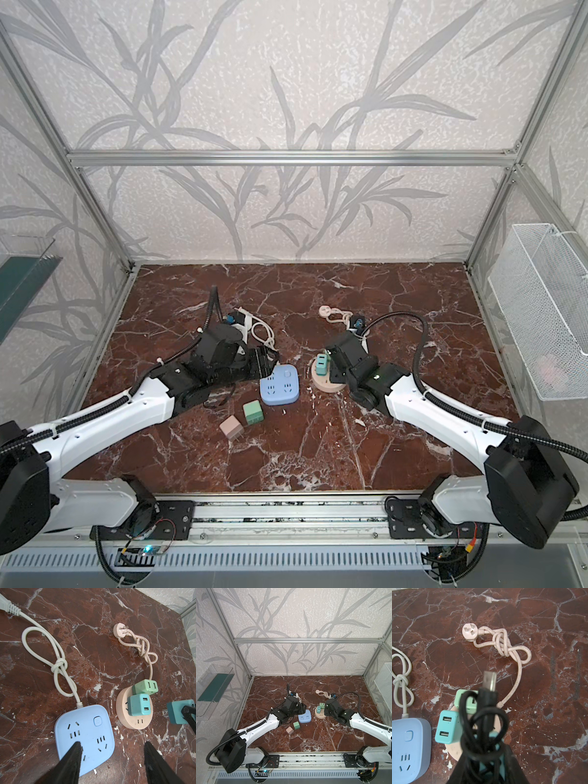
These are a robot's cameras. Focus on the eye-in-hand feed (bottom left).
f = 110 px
How much farther forward along the tool axis is the teal cube plug at (175, 714) than the fingertips?
A: 5.6 centimetres
B: 1.5 centimetres
C: 2.9 centimetres
D: 10.7 centimetres
D
